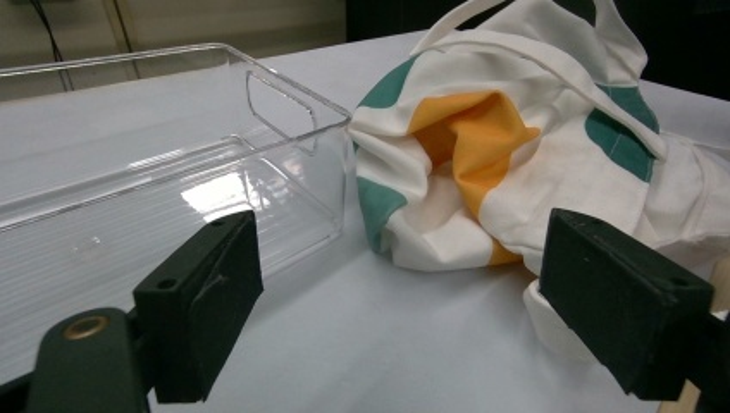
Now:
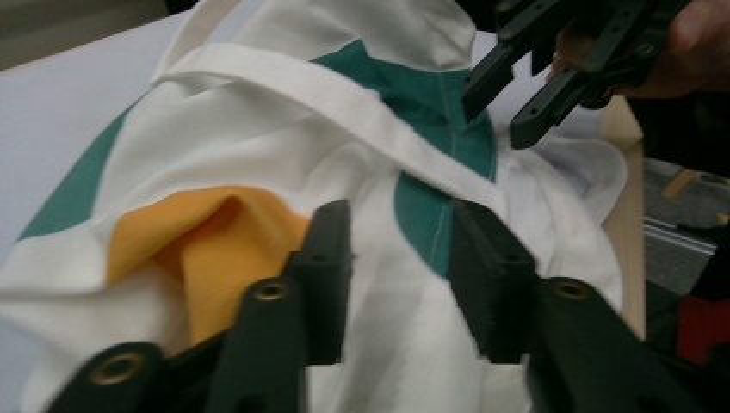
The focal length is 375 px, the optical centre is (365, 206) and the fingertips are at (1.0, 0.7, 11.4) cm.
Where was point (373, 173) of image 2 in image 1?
[562, 120]
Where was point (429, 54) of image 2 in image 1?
[604, 71]
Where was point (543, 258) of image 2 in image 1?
[689, 196]
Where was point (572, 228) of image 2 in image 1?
[719, 181]
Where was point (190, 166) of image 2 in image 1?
[456, 86]
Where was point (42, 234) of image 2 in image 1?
[368, 107]
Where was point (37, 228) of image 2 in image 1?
[364, 104]
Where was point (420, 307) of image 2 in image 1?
[603, 170]
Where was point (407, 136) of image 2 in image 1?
[599, 92]
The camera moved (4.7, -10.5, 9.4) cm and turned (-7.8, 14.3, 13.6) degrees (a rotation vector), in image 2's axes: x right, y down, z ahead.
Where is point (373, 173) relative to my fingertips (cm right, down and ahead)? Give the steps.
Match in image 1: (562, 120)
Lens distortion: small
With the camera's turn undone = (562, 120) rotated by (7.8, -14.3, -13.6) degrees = (432, 42)
Disparity in y = 42 − 173 = -131 px
Pixels from centre = 42 − 206 = -164 px
Depth = (focal length × move down − pixels from centre × move ahead) ÷ disparity = (375 × (-10.5) − (-164) × 9.4) ÷ (-131) = (-3937.5 − (-1541.6)) ÷ (-131) = -2395.9 ÷ (-131) = 18.3 cm
Right of the camera = (x − centre x) × depth ÷ focal length = (373 − 365) × 18.3 ÷ 375 = 0.4 cm
Down from the camera = (y − centre y) × depth ÷ focal length = (173 − 206) × 18.3 ÷ 375 = -1.6 cm
Offset = (right, down, depth) − fingertips = (0.4, -1.6, 18.3) − (1.0, 0.7, 11.4) = (-0.6, -2.3, 6.9) cm
Would closing now pinch that exact spot? no
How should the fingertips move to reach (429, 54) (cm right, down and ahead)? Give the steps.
Match in image 1: (604, 71)
Lens distortion: small
With the camera's turn undone = (604, 71) rotated by (7.8, -14.3, -13.6) degrees = (459, -12)
Disparity in y = -12 − 54 = -66 px
Pixels from centre = -12 − 206 = -218 px
Depth = (focal length × move down − pixels from centre × move ahead) ÷ disparity = (375 × (-10.5) − (-218) × 9.4) ÷ (-66) = (-3937.5 − (-2049.2)) ÷ (-66) = -1888.3 ÷ (-66) = 28.6 cm
Right of the camera = (x − centre x) × depth ÷ focal length = (429 − 365) × 28.6 ÷ 375 = 4.9 cm
Down from the camera = (y − centre y) × depth ÷ focal length = (54 − 206) × 28.6 ÷ 375 = -11.6 cm
Offset = (right, down, depth) − fingertips = (4.9, -11.6, 28.6) − (1.0, 0.7, 11.4) = (3.9, -12.3, 17.2) cm
Would closing now pinch that exact spot? no
